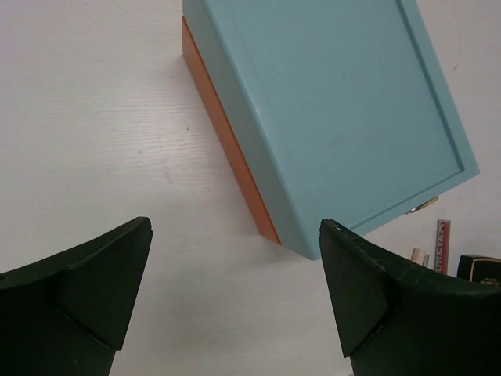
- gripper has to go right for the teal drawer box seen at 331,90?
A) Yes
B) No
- A) Yes
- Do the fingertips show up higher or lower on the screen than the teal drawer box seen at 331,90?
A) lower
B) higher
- A) lower
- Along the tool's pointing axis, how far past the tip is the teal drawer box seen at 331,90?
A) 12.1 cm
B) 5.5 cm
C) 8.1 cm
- A) 12.1 cm
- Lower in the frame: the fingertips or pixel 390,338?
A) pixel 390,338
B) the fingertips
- A) pixel 390,338
